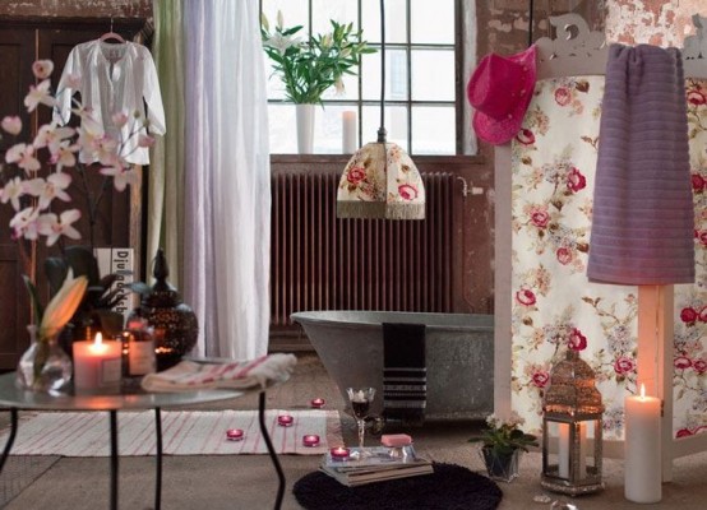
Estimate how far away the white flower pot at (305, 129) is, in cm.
604.3
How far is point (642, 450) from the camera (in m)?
2.941
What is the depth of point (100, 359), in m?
1.962
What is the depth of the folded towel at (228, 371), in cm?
197.6
